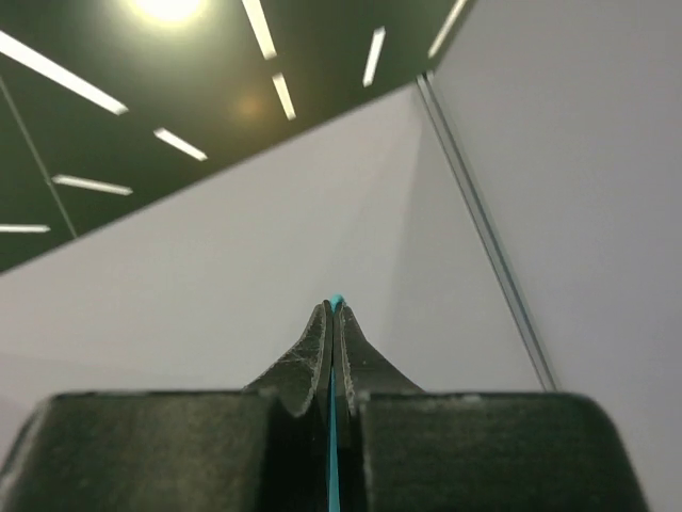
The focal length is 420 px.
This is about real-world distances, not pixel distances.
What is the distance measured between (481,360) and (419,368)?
0.415ft

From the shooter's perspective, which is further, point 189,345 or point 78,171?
point 78,171

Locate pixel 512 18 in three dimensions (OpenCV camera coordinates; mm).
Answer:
(204, -281, 486)

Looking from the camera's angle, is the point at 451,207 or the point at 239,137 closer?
the point at 451,207

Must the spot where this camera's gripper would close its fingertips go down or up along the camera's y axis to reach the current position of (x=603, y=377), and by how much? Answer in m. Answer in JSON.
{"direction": "down", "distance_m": 0.159}

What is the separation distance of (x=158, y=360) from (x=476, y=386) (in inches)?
25.49

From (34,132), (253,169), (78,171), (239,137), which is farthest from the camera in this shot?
(239,137)

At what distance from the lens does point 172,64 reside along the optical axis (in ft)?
7.08

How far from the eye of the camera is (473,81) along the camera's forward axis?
0.63m

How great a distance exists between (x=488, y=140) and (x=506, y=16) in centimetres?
20.4

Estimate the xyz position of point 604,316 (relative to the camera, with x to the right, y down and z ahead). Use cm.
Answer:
(35.4, 7.9, 55.1)

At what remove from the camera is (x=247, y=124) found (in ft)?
9.89

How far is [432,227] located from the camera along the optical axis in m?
0.82

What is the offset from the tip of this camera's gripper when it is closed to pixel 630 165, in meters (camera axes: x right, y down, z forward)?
(0.285, -0.109, 0.252)

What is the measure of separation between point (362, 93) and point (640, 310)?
3116mm

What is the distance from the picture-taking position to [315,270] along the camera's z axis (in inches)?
32.43

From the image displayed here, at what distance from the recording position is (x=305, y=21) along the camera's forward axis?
7.458ft

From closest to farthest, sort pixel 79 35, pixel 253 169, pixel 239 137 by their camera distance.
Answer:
pixel 253 169
pixel 79 35
pixel 239 137

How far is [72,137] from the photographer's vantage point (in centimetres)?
236.6

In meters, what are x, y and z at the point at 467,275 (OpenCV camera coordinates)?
(0.254, 0.037, 0.826)

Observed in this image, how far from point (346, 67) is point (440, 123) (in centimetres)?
235.1

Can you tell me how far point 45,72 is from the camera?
1.84 meters

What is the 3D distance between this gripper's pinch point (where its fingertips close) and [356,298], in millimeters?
684

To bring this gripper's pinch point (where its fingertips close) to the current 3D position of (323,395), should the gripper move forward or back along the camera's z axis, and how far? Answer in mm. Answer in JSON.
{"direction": "back", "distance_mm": 72}

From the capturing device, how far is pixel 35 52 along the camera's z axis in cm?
176.5

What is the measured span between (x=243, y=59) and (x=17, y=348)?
6.591ft

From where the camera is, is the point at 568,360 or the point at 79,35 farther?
the point at 79,35
